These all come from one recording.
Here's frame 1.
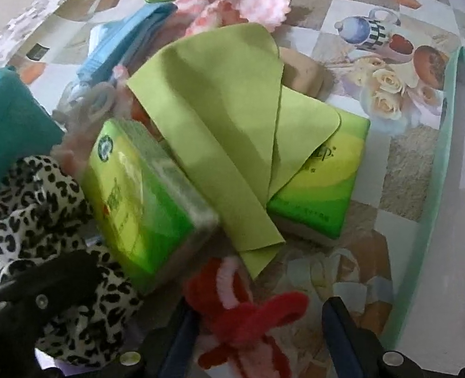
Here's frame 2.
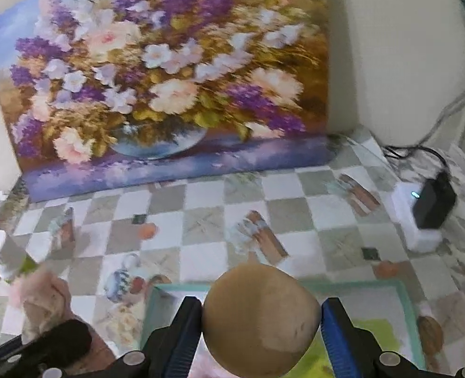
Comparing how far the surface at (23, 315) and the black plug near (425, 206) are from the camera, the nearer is the surface at (23, 315).
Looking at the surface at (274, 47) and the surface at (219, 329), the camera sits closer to the surface at (219, 329).
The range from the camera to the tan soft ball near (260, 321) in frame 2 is 101 mm.
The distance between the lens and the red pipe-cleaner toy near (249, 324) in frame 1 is 88 mm.
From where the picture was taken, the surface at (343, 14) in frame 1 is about 200 mm away.
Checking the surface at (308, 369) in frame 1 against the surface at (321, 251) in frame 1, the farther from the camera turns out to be the surface at (321, 251) in frame 1.
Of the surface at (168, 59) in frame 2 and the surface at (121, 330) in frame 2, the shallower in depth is the surface at (121, 330) in frame 2.
